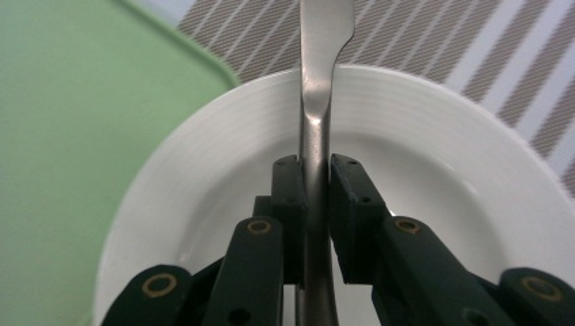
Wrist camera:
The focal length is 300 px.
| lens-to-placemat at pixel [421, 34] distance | 7.0 inches. |
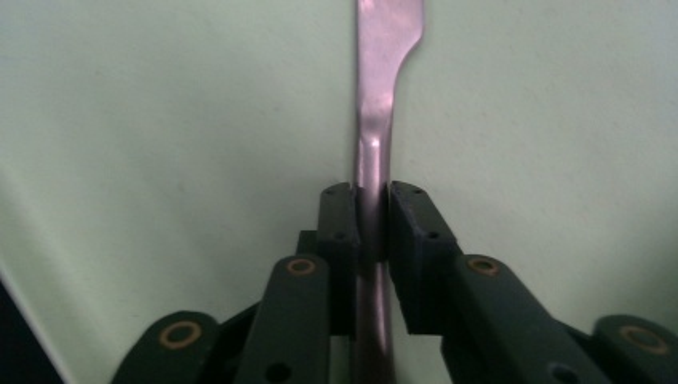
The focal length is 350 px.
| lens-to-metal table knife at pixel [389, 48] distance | 4.5 inches. |
